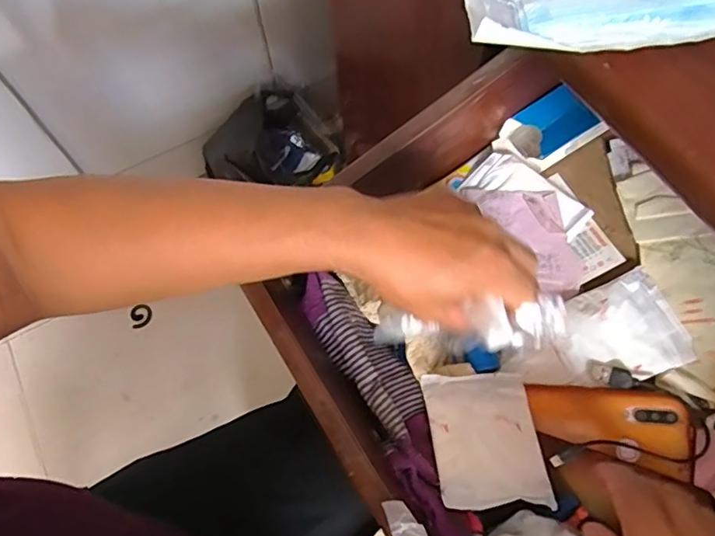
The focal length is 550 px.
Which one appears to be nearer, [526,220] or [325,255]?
[325,255]

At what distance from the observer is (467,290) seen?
319 millimetres

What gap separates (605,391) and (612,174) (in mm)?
170

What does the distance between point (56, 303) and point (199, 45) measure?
0.674 metres

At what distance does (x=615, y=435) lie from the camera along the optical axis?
1.233ft

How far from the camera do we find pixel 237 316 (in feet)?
3.296

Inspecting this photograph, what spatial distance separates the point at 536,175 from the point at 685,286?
0.444 feet

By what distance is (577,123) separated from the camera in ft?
1.433

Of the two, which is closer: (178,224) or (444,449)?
(178,224)

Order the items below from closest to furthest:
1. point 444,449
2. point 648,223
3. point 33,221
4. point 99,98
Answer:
1. point 33,221
2. point 444,449
3. point 648,223
4. point 99,98

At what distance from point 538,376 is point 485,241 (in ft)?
0.481

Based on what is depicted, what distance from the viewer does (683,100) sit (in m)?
0.286

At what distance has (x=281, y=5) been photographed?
0.848 meters

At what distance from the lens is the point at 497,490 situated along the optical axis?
1.135 ft

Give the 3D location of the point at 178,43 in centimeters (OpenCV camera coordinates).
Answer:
(-27.4, -34.4, 84.2)

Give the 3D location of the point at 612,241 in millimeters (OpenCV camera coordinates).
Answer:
(195, -20, 426)

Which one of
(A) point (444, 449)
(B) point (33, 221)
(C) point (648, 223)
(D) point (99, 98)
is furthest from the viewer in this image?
(D) point (99, 98)

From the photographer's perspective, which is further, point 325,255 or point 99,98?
point 99,98

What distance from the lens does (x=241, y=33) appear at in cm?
86.2

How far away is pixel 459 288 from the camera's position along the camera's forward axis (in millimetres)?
317

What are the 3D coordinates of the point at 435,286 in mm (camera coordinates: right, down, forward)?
(44, 10, 312)

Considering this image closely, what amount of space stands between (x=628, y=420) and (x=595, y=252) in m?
0.126

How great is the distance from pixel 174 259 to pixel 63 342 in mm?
780
